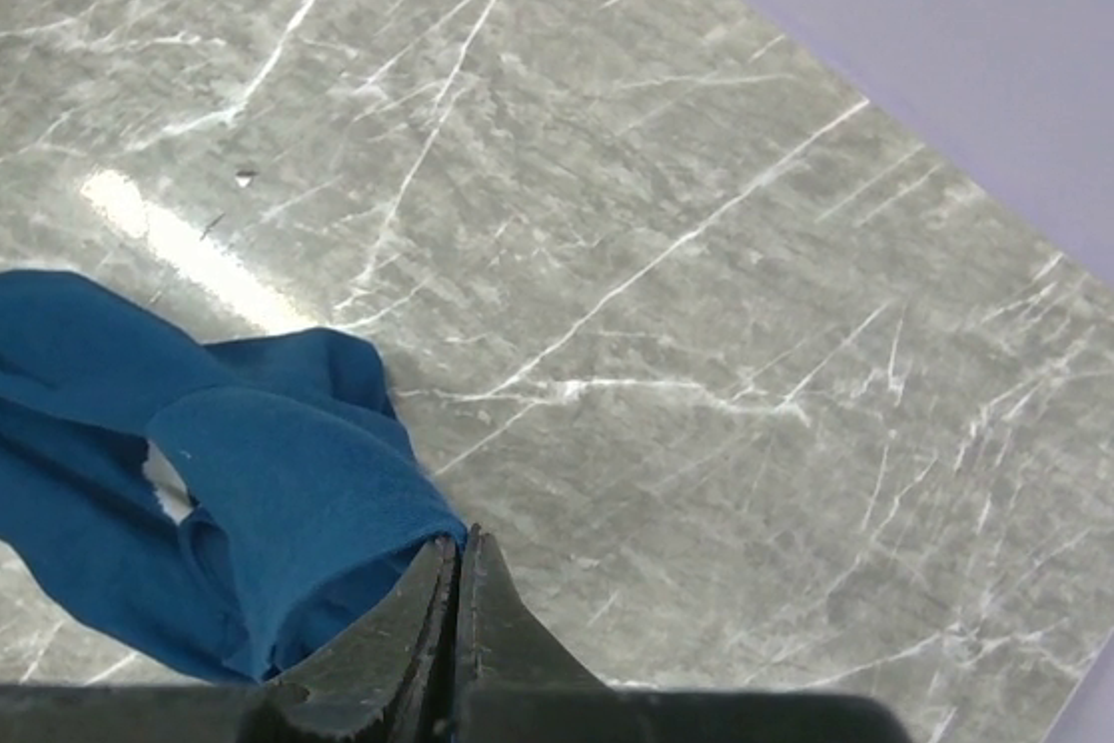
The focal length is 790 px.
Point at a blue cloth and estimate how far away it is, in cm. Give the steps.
Position in the image: (20, 390)
Endpoints: (100, 630), (167, 324)
Size in pixels = sqrt((167 - 100)**2 + (630 - 324)**2) = 313 px
True size ~ 17.1 cm
Distance from the camera = focal length * true size / size in pixels = 790 * 17.1 / 313 = 43.2 cm
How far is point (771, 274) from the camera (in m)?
0.49
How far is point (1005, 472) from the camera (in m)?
0.49
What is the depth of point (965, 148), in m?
0.51
